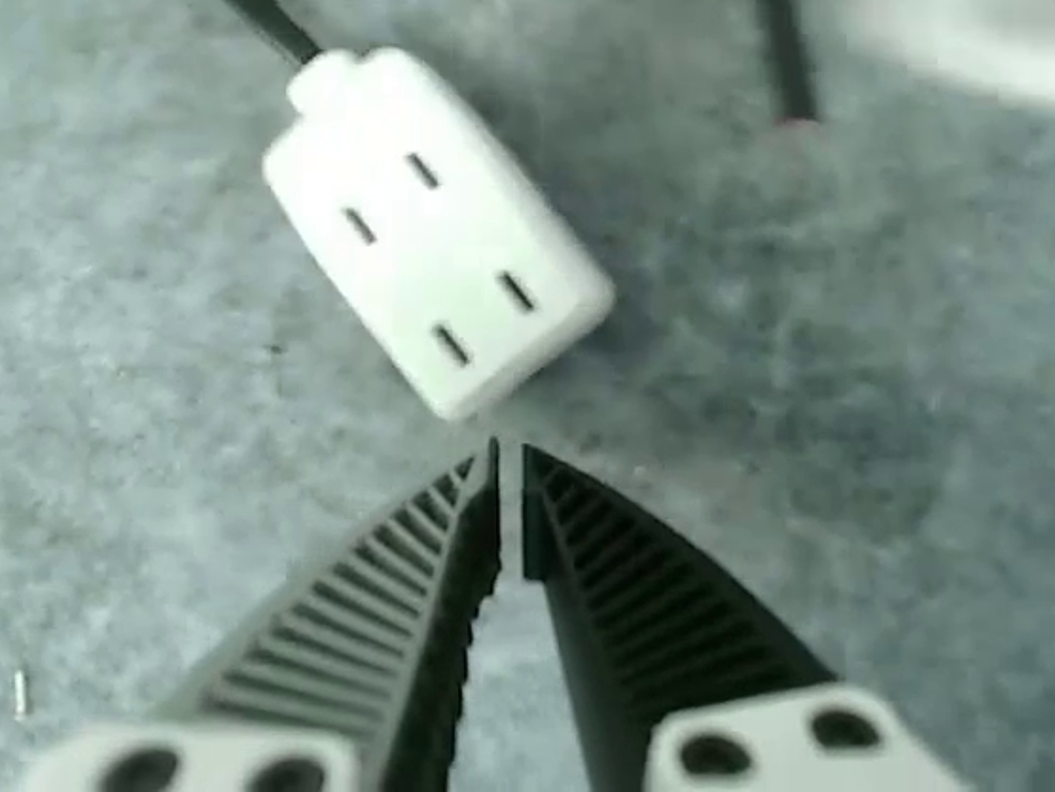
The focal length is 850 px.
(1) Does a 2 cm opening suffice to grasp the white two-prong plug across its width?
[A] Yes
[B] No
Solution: [B]
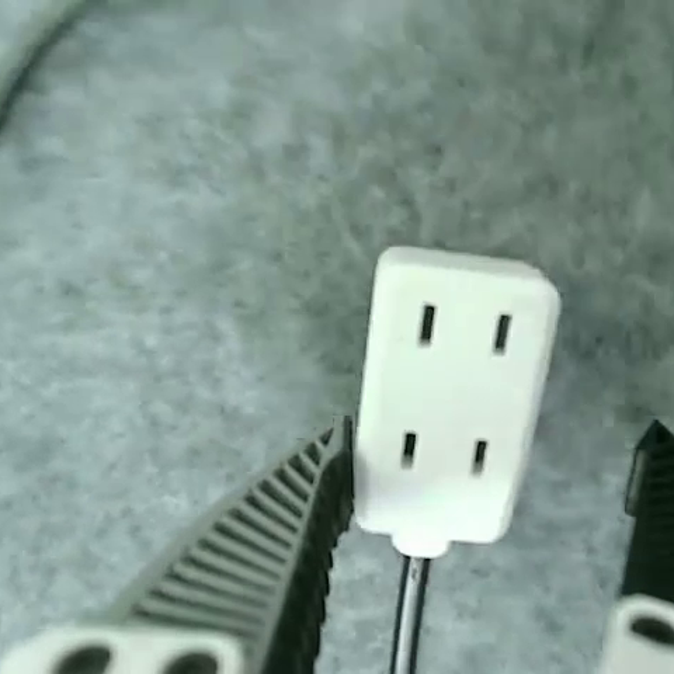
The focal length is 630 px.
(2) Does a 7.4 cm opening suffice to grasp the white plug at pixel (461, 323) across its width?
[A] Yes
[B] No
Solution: [A]
